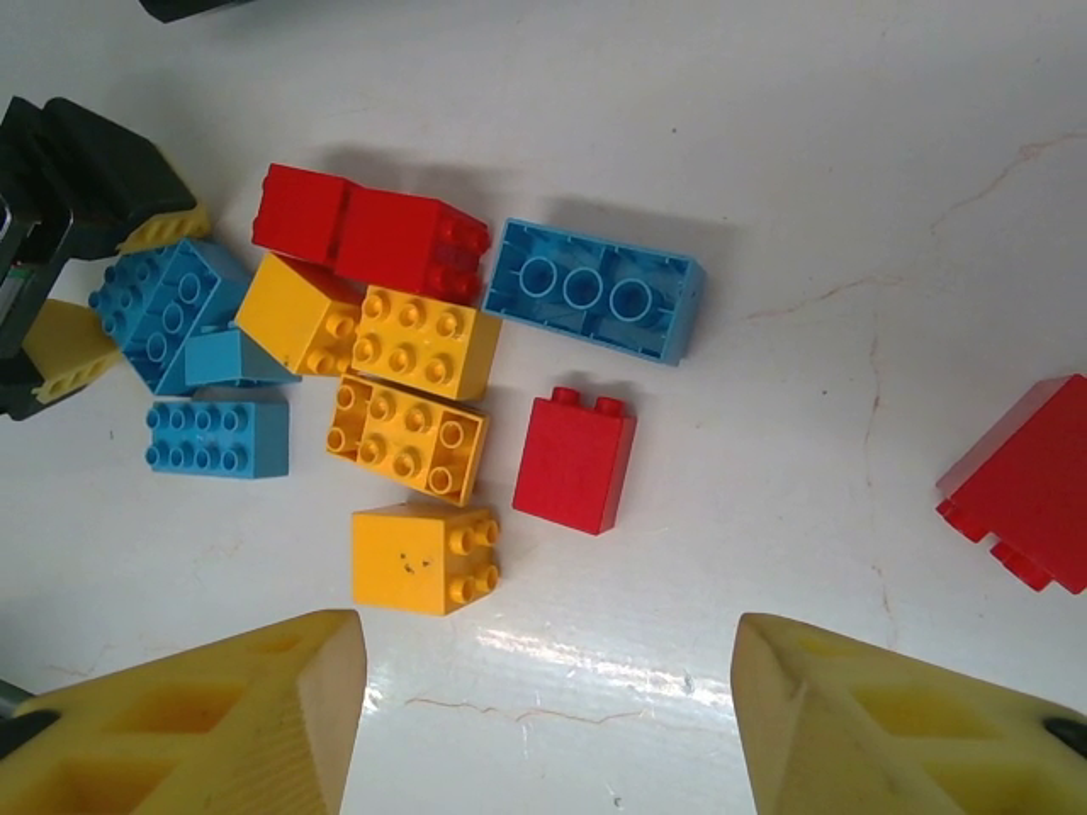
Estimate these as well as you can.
**Question:** Does the long blue brick at pixel (629,297) come in narrower than 1 cm?
**Answer:** no

**Question:** Is the yellow-orange lego at pixel (299,313) found to the left or right of the long blue brick at pixel (629,297) in this wrist-cam image?
**Answer:** left

**Question:** With the gripper fingers opening to 9.4 cm, is the yellow-orange lego at pixel (299,313) too wide to fit between them?
**Answer:** no

